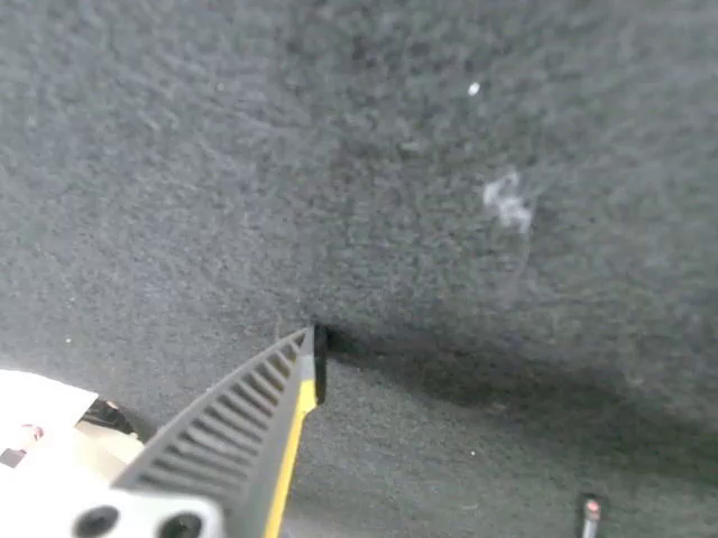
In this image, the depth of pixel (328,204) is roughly 9.8 centimetres.
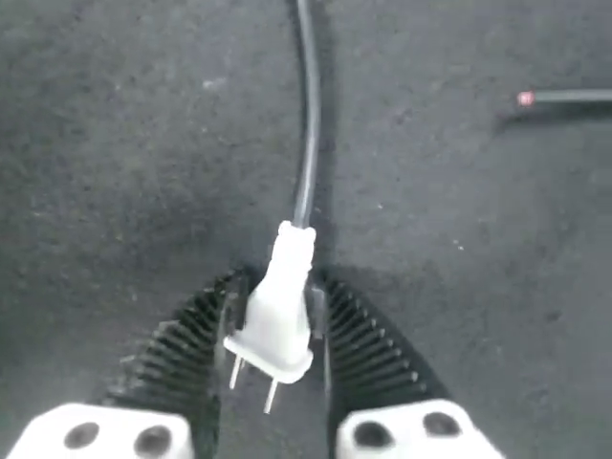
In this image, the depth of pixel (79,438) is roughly 7.3 centimetres.
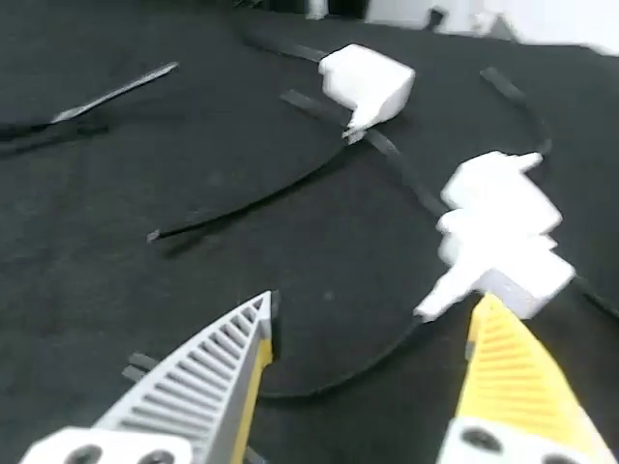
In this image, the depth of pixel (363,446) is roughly 16.4 centimetres.
